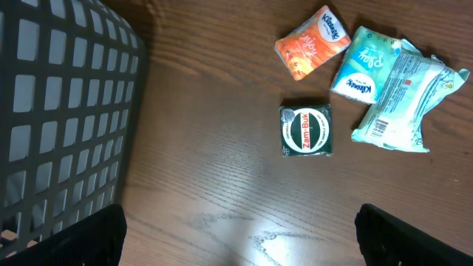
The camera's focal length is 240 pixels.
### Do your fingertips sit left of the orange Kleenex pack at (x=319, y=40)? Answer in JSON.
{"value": true}

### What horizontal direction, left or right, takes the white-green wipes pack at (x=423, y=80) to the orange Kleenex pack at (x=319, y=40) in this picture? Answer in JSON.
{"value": "left"}

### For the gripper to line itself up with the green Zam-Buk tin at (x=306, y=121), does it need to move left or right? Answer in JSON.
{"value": "right"}

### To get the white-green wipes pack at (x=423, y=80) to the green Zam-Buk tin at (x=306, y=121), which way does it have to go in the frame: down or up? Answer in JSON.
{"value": "down"}

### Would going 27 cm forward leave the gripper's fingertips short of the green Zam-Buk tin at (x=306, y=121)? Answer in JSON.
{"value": false}

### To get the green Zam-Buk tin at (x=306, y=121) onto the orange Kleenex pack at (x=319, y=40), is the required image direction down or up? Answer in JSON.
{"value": "up"}

